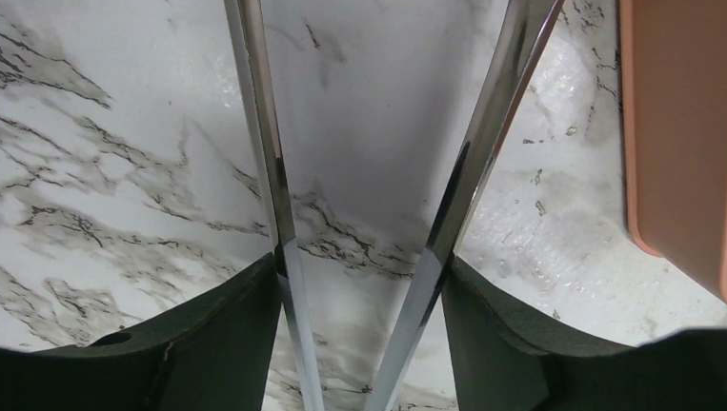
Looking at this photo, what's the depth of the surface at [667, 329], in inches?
Depth: 6.7 inches.
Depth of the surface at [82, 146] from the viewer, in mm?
Somewhere near 132 millimeters.
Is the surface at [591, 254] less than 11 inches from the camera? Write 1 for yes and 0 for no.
1
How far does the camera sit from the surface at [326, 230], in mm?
Approximately 147 millimeters.
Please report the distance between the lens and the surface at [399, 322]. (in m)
0.166 meters or so.
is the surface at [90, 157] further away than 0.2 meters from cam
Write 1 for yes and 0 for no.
0
